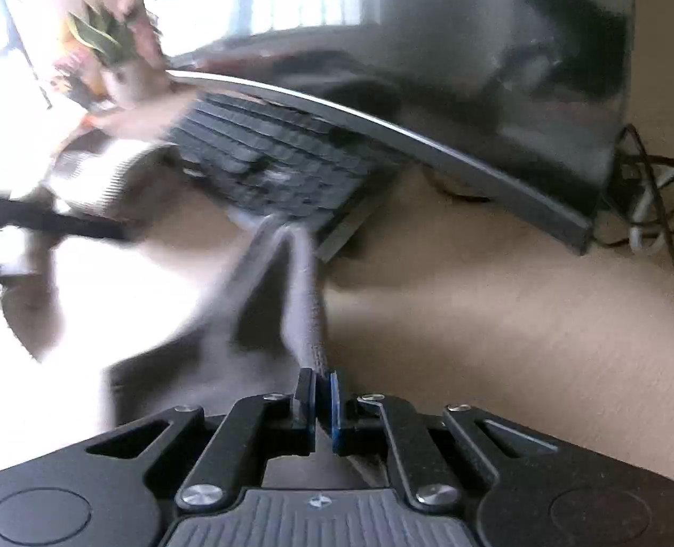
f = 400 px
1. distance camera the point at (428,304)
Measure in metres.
0.269 metres
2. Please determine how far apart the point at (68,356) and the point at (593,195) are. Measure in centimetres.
40.7 centimetres
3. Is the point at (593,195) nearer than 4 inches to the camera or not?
No
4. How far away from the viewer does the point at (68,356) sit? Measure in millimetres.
300 millimetres
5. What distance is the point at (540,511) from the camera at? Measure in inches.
1.9 inches
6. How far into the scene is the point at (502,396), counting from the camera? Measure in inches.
8.3 inches
